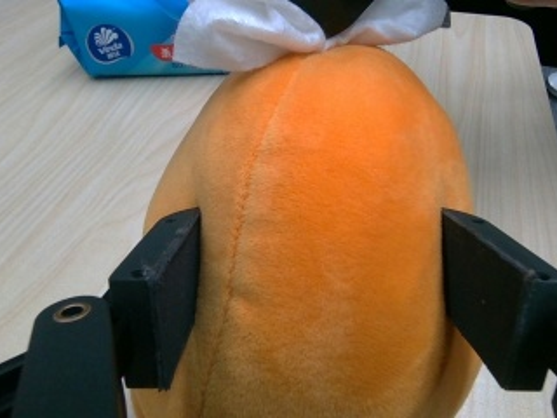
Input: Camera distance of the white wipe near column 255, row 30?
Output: 3.6 inches
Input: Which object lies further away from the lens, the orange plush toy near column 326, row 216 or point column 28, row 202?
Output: point column 28, row 202
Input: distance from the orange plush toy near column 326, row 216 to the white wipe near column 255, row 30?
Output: 2.0 inches
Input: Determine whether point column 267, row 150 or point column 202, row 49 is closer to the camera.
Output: point column 267, row 150
